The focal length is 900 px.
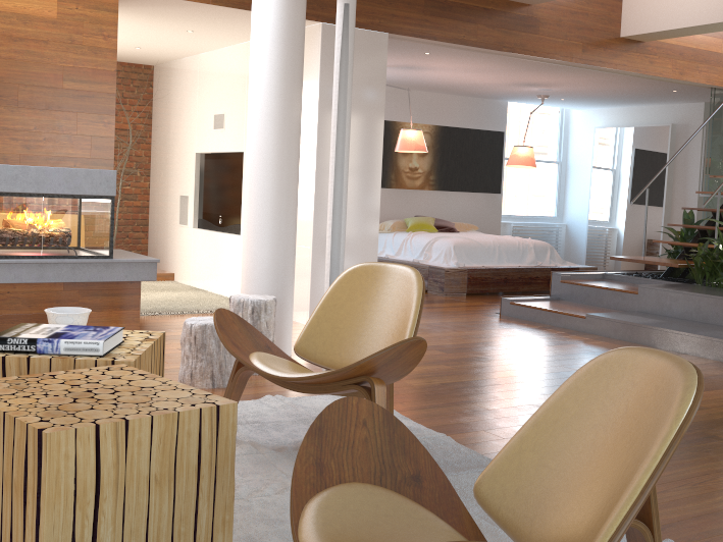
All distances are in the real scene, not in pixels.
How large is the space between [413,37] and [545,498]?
222 inches

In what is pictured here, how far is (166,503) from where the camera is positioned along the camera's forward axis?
2.11 m

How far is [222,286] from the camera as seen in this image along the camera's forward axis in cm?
818

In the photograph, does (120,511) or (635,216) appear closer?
(120,511)

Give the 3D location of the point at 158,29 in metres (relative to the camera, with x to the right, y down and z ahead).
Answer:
(-1.65, -1.97, 7.28)

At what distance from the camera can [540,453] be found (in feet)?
6.73

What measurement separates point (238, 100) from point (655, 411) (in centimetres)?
655

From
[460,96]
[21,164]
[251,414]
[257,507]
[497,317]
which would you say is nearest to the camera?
[257,507]

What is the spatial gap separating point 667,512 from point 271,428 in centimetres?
164

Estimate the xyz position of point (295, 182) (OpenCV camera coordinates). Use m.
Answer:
(-0.40, -0.54, 5.48)

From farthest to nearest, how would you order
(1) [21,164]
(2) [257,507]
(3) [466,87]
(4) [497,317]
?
(3) [466,87]
(4) [497,317]
(1) [21,164]
(2) [257,507]

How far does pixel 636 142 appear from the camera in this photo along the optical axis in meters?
12.1

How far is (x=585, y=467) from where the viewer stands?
1923mm

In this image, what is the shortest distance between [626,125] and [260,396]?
9183 mm

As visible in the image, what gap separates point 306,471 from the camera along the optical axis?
2.04 metres

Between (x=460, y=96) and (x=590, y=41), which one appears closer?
(x=590, y=41)

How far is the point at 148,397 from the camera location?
2.22 m

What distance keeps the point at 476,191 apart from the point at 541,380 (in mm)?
7226

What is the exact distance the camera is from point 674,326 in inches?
262

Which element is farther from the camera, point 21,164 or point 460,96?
point 460,96

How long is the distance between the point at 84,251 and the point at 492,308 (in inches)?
157

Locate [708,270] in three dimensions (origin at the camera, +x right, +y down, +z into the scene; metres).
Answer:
(2.90, -0.01, 7.57)

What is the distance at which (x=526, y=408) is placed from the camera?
4.54 meters
